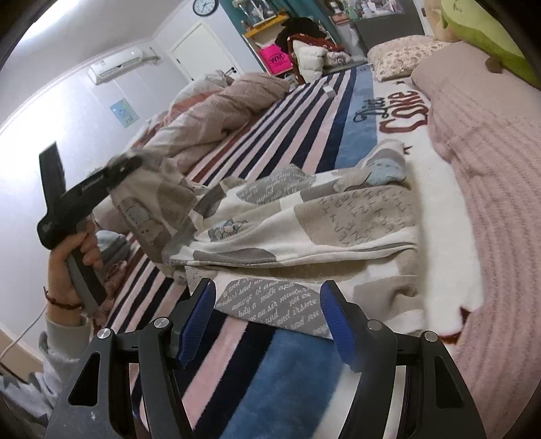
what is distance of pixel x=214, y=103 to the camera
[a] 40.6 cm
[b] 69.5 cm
[b]
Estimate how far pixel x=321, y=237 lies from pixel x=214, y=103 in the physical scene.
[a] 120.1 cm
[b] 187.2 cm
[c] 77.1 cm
[c]
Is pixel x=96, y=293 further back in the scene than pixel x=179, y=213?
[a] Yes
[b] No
[b]
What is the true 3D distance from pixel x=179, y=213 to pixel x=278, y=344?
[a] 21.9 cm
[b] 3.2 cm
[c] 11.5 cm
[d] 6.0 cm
[a]
